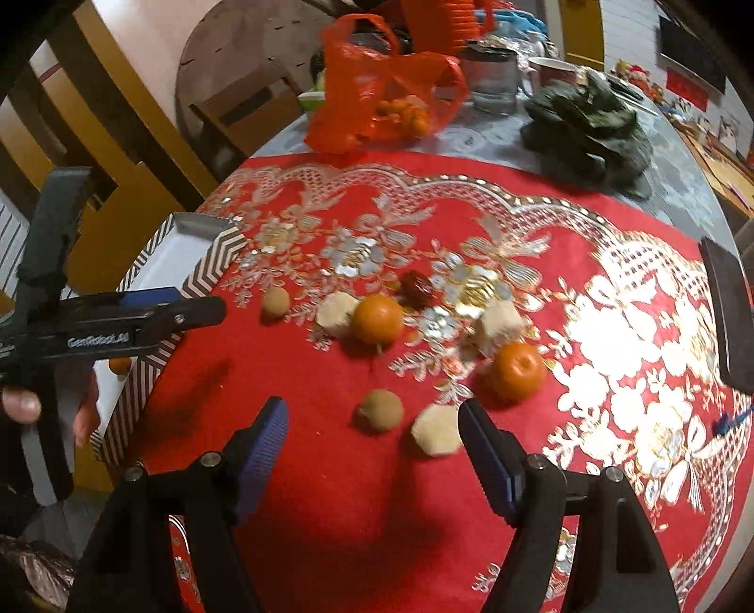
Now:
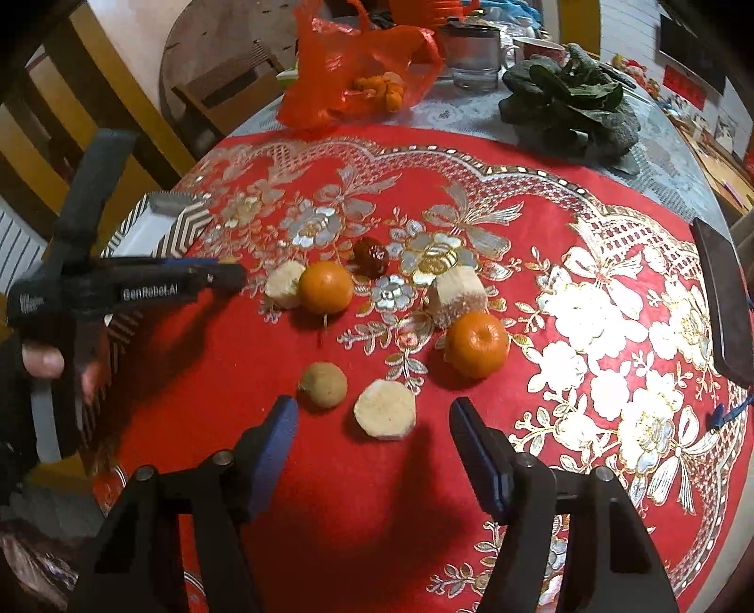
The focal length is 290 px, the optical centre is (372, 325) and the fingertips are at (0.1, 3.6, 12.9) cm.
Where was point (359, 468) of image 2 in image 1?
[414, 482]
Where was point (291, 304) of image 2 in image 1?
[341, 333]
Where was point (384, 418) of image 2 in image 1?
[438, 439]
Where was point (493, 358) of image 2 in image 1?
[532, 383]
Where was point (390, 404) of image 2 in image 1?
[444, 426]
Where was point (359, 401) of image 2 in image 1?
[416, 424]
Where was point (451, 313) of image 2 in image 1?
[495, 343]
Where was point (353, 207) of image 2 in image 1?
[393, 238]
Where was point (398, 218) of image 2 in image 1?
[438, 250]
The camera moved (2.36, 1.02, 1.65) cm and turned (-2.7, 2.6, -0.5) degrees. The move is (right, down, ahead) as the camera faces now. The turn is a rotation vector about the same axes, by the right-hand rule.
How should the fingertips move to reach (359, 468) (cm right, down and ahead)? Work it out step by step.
In image 1: (414, 482)
Lens distortion: too large to triangulate
Depth by eye ≈ 14.1 cm
Right of the camera ≈ -0.7 cm
Down from the camera ≈ 7.6 cm
From the fingertips = (right, down, depth) − fingertips = (-0.7, 7.6, 14.1) − (0.1, 3.6, 12.9) = (-0.8, 4.0, 1.2) cm
Between the fingers? no
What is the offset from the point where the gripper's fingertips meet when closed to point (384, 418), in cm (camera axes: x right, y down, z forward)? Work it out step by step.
In image 1: (438, 439)
Lens distortion: too large to triangulate
Depth by eye ≈ 13.4 cm
Right of the camera ≈ 0.6 cm
Down from the camera ≈ 4.5 cm
From the fingertips = (right, down, depth) − fingertips = (0.6, 4.5, 13.4) − (0.1, 3.6, 12.9) = (0.5, 0.9, 0.5) cm
Between the fingers? yes
